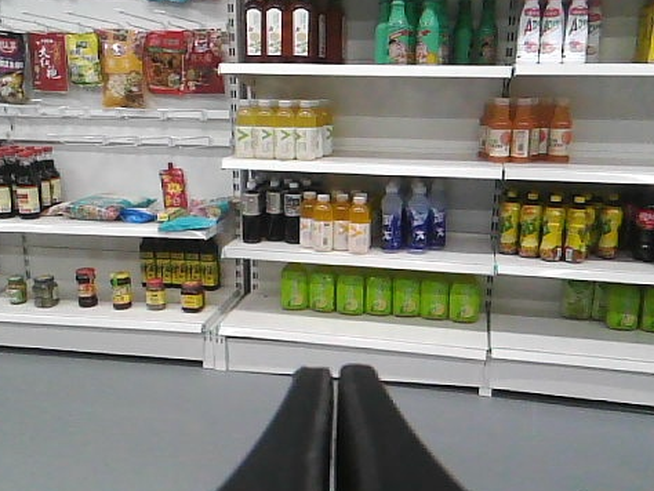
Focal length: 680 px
(1) Depth of the spot at (348, 320) from the viewer? (in meters)
Solution: Approx. 2.27 m.
(2) Any idea how far the spot at (54, 193) is from the spot at (348, 320)? (in meters)
Solution: Approx. 1.17 m.
(3) Of the spot at (48, 257) and the spot at (331, 113), is the latter farther from the camera?
Solution: No.
(4) Along the viewing direction, how far away is the spot at (513, 323)? (in meters)
Solution: Approx. 2.24 m.
(5) distance from camera to the spot at (54, 193)? (in meters)
Solution: Approx. 2.50 m.
(6) Would you say the spot at (530, 280) lies more than 3 m from where the camera is?
Solution: No.
(7) How far is the spot at (48, 257) from the spot at (530, 280)? (in meters)
Solution: Approx. 1.81 m.
(8) Please tell me the depth of the spot at (177, 229) as seen from the camera. (in meters)
Solution: Approx. 2.21 m.
